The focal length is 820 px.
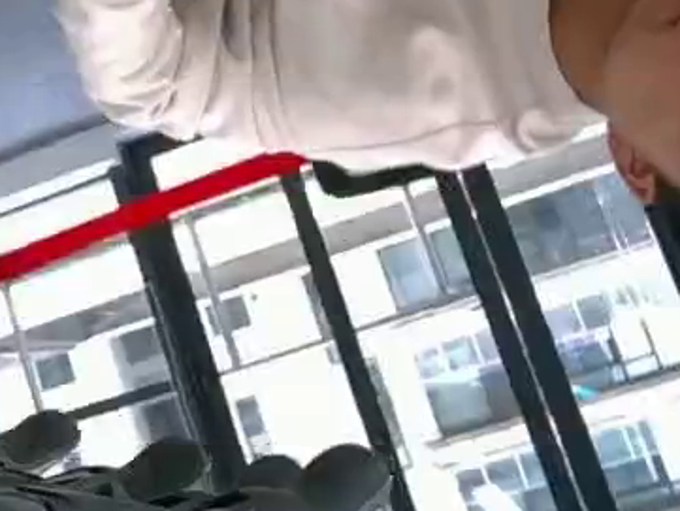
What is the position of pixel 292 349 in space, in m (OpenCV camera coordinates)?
(-0.201, 0.383, 3.337)

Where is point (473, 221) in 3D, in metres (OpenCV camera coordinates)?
(0.492, -0.129, 3.322)

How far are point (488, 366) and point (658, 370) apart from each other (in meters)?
0.601

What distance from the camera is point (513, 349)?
3291 mm

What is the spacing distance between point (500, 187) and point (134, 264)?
1516mm

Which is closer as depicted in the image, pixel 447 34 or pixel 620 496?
pixel 447 34

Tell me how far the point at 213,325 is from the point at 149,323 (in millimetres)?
278

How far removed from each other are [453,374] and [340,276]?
0.577 meters

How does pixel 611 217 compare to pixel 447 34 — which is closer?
pixel 447 34

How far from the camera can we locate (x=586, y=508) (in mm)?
3198

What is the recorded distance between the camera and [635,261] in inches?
133.39

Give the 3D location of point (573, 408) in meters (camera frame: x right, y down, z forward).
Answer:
(0.841, 0.571, 3.260)

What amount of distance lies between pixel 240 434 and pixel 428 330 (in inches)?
33.63

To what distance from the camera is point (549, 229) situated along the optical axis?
3.404 m

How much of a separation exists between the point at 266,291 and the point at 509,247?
95.4 cm

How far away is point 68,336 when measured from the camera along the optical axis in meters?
3.396

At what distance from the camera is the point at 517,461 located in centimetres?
326.3

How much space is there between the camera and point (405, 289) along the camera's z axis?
3.356 meters

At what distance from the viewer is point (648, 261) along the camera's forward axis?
3389 mm

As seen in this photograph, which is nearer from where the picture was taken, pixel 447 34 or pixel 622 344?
pixel 447 34

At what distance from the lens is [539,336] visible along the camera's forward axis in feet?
10.812
